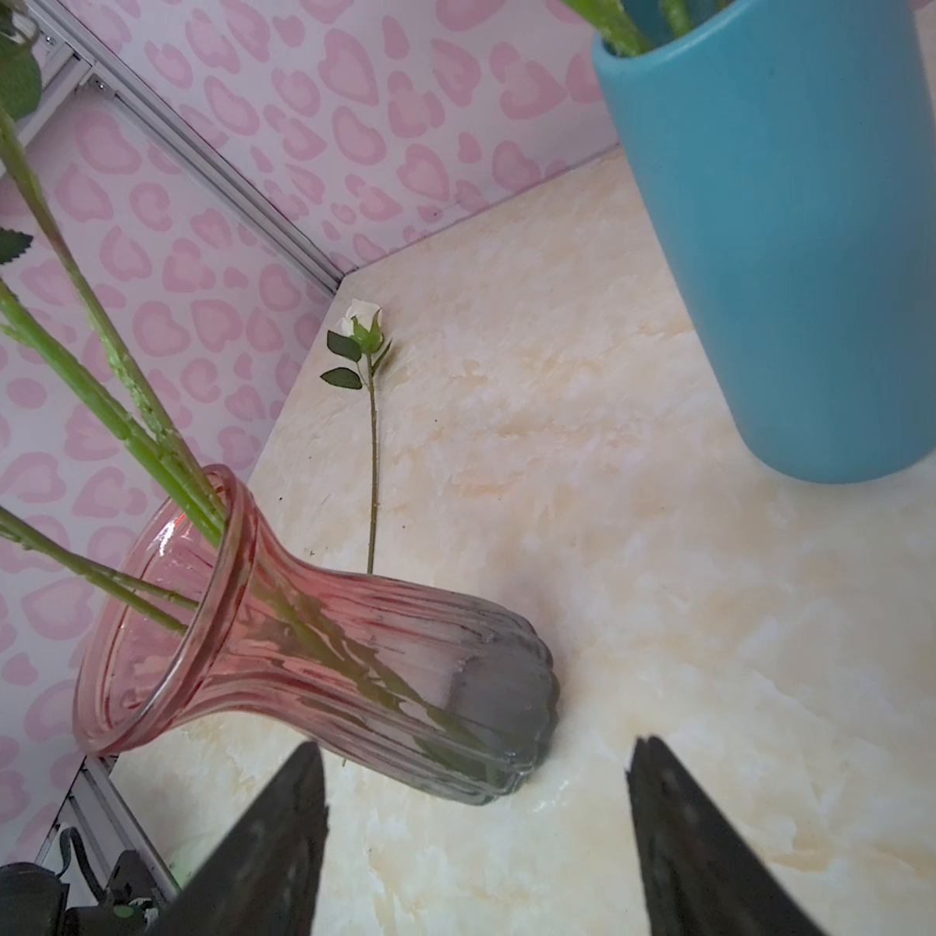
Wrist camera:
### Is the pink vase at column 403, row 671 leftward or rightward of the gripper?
left

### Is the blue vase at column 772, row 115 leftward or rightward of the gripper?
right

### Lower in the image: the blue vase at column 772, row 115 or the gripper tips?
the gripper tips

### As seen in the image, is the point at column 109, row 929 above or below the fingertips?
below

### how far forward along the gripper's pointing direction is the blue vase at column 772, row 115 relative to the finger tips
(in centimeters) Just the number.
9.7

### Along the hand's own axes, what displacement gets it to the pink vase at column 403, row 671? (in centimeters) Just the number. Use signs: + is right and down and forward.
(-3.0, 9.8, 11.5)

